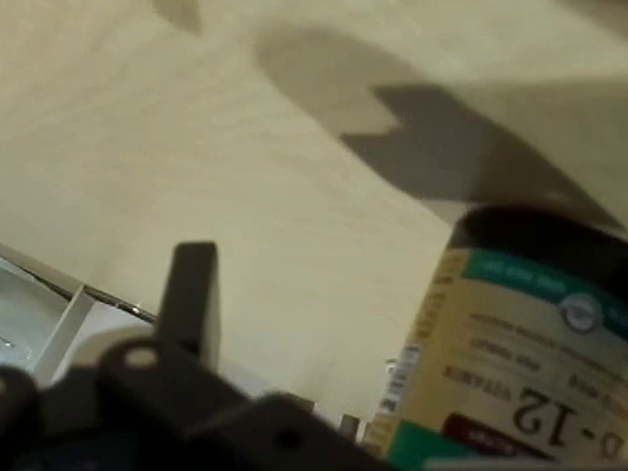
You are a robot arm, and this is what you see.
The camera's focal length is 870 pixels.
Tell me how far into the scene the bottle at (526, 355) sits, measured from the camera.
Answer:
The bottle at (526, 355) lies at roughly 0.148 meters from the camera.
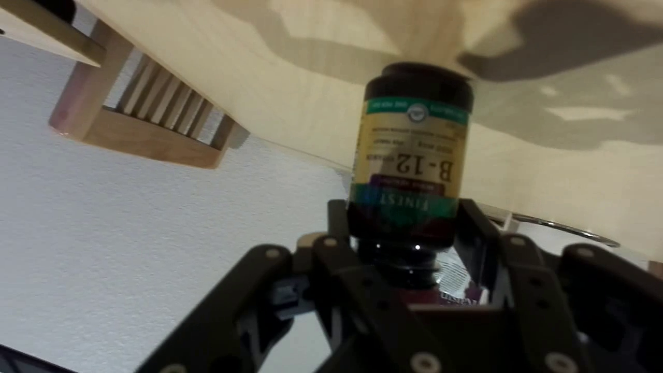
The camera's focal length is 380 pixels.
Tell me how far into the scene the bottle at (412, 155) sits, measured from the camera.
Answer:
The bottle at (412, 155) lies at roughly 0.144 meters from the camera.
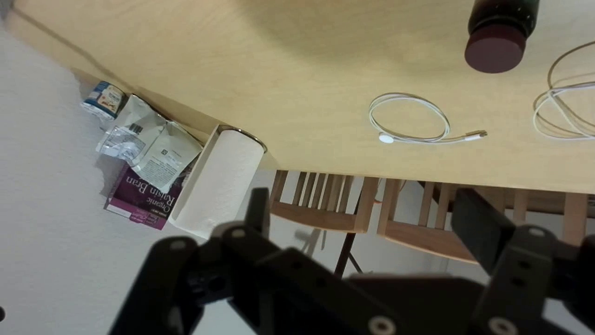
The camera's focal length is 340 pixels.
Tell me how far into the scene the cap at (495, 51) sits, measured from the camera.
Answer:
The cap at (495, 51) lies at roughly 0.260 meters from the camera.
